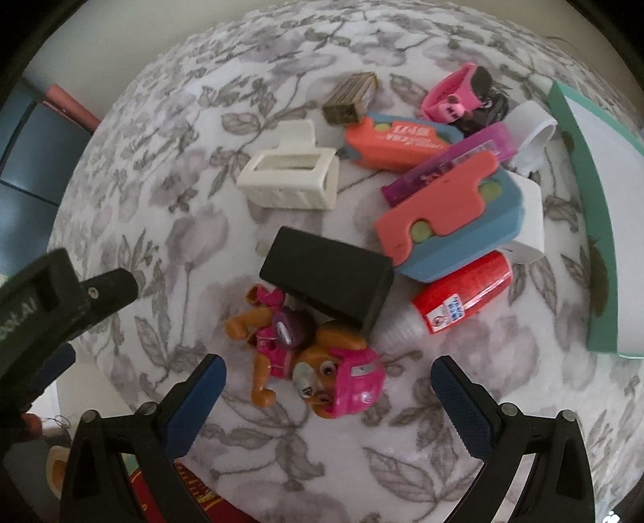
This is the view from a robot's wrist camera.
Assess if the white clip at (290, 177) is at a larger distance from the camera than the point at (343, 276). Yes
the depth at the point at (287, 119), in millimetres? 162 mm
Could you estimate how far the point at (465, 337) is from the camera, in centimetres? 11.4 cm
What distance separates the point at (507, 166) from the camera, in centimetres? 10.8 cm
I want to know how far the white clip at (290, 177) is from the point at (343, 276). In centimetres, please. 6.1 cm
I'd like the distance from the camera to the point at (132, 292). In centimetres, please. 9.6 cm
